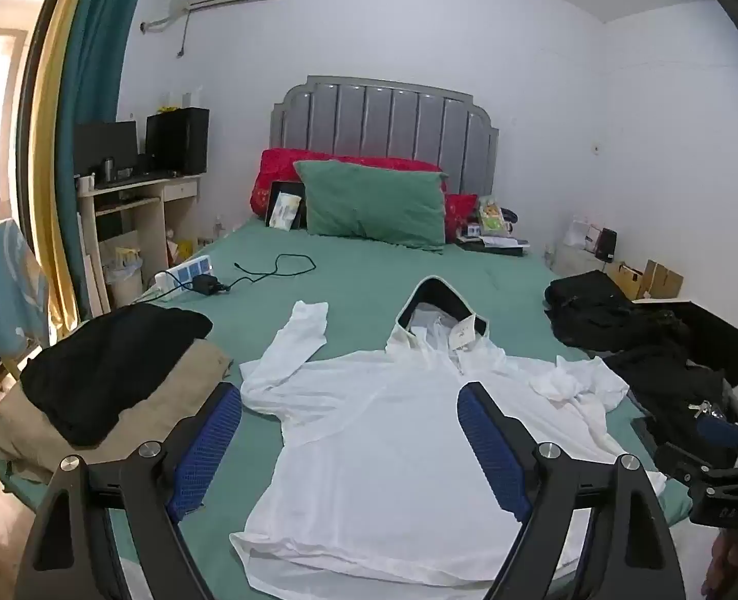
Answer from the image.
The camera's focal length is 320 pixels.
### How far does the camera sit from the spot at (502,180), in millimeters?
1950 mm

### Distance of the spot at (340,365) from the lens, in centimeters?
53.8 cm

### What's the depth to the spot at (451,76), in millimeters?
1635 mm

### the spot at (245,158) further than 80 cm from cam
yes

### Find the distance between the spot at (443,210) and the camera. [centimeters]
132.5 cm

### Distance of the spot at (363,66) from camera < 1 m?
no

